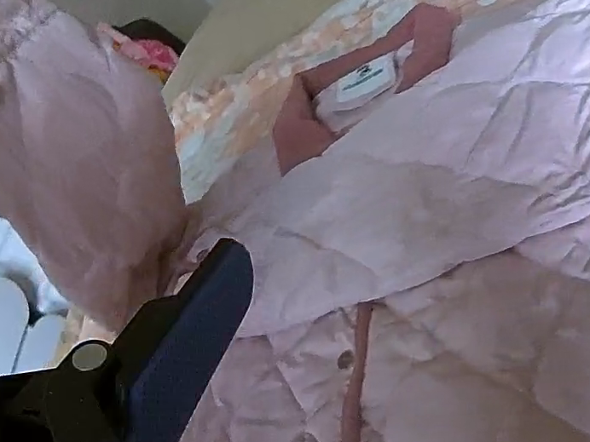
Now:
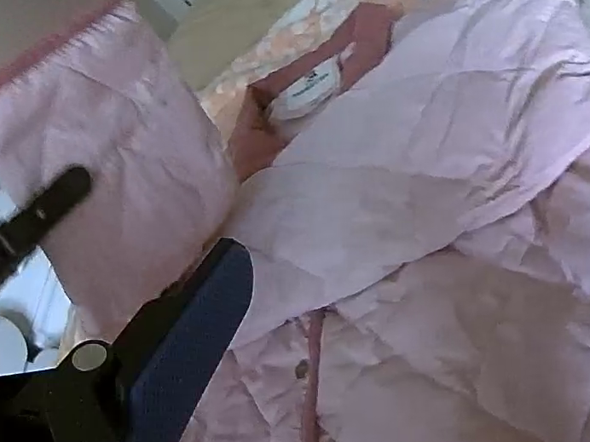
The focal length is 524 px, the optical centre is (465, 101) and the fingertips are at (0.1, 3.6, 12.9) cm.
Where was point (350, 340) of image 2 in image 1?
[402, 333]
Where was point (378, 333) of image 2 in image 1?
[432, 329]
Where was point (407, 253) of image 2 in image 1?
[467, 252]
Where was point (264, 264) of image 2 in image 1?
[314, 252]
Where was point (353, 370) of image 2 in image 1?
[403, 364]
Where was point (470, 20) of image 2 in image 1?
[541, 32]
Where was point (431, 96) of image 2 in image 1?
[501, 103]
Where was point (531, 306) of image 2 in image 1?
out of view
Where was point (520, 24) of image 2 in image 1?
out of view
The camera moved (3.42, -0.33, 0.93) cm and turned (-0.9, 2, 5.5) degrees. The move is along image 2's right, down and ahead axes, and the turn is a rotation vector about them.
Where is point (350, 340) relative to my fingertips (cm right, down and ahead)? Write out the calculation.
Match in image 1: (402, 333)
Lens distortion: too large to triangulate
Estimated depth ≈ 29.5 cm
Right of the camera ≈ -7.1 cm
Down from the camera ≈ 14.8 cm
From the fingertips = (right, down, depth) - fingertips = (-7.1, 14.8, 29.5) - (0.1, 3.6, 12.9) = (-7.2, 11.2, 16.6) cm
Between the fingers? no
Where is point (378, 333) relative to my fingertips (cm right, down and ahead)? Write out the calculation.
Match in image 1: (432, 329)
Lens distortion: too large to triangulate
Estimated depth ≈ 28.7 cm
Right of the camera ≈ -5.2 cm
Down from the camera ≈ 13.8 cm
From the fingertips = (right, down, depth) - fingertips = (-5.2, 13.8, 28.7) - (0.1, 3.6, 12.9) = (-5.3, 10.2, 15.8) cm
Between the fingers? no
